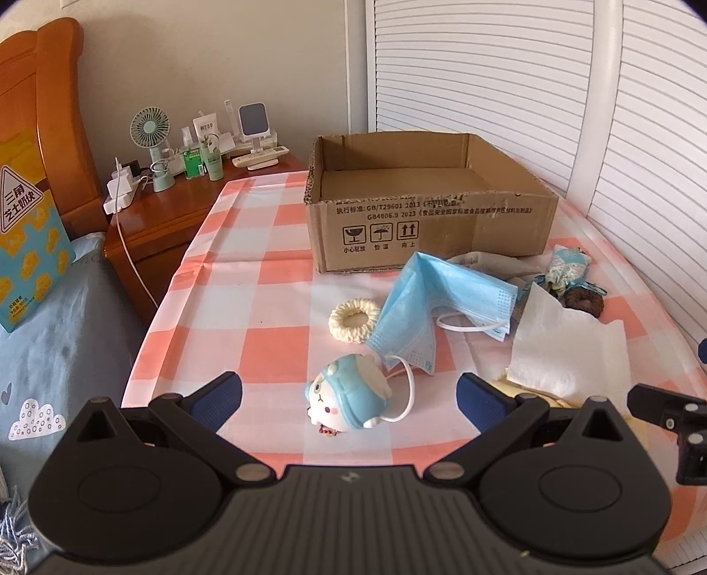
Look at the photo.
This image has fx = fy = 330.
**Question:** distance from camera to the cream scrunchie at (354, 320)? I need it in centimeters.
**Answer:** Looks like 26.9 centimeters.

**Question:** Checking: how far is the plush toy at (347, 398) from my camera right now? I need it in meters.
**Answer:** Somewhere near 0.176 meters.

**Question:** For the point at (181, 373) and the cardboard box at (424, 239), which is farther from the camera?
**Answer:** My answer is the cardboard box at (424, 239).

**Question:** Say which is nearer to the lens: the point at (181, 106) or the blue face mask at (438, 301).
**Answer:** Should be the blue face mask at (438, 301).

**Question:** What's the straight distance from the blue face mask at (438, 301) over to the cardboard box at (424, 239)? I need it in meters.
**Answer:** Around 0.065 meters.

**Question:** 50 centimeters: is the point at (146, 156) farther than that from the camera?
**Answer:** yes

